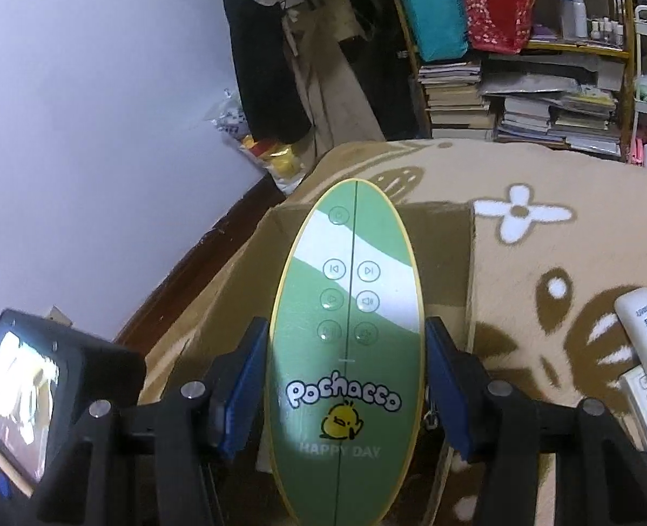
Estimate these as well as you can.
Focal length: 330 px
**how far is it the glossy green oval speaker near (345, 356) to the cardboard box near (455, 270)
[centimetres]**
Roughly 14.2 cm.

**Next, the distance between the spot at pixel (477, 58) and the patterned blanket near (590, 215). [centimetres]**
Roughly 76.9 cm.

**For the cardboard box near (455, 270) and the glossy green oval speaker near (345, 356), whose distance to the camera is larger?**
The cardboard box.

**is the spot at pixel (442, 174) behind the patterned blanket near (590, 215) depth-wise
True or false?**
True.

**Would you say the spot at pixel (388, 489) lies more than 6.4 cm from where the camera is? True or false?**
True.

**How far back from the lens is the spot at pixel (586, 26)? [centimetres]**
Roughly 54.1 cm.

